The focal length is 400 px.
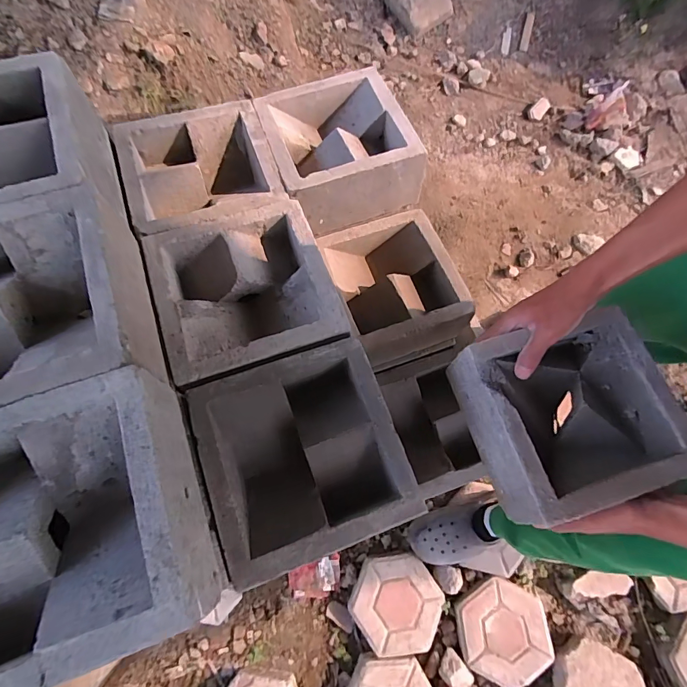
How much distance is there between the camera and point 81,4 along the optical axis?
3.396 ft

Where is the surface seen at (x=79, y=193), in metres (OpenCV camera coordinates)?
(-0.253, -0.144, 0.387)

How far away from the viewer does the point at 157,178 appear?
53.7 cm

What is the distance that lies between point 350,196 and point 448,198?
3.089ft

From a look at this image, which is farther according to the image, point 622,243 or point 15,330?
point 622,243

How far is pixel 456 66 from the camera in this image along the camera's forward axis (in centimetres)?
154.4

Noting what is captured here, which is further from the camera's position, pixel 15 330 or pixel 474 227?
pixel 474 227

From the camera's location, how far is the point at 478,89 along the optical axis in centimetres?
153.6

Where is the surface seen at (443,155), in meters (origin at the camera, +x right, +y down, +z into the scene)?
(0.355, -0.671, 1.438)

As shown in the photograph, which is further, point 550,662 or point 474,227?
point 474,227

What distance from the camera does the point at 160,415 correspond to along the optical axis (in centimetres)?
35.0

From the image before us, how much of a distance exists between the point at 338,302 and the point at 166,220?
241 mm

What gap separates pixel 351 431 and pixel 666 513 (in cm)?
32.3

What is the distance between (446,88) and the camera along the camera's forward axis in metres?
1.53

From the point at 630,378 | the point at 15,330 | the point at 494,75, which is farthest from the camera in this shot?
the point at 494,75

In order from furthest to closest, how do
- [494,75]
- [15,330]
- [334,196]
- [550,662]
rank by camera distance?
[494,75] → [550,662] → [334,196] → [15,330]

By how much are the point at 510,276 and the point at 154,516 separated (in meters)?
1.26

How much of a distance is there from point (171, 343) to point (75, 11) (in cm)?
113.7

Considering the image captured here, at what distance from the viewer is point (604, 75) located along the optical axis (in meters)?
1.54

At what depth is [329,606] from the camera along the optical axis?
952 millimetres

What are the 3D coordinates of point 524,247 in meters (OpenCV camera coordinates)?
(0.604, -0.320, 1.344)

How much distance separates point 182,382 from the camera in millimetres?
430

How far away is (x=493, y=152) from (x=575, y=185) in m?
0.31
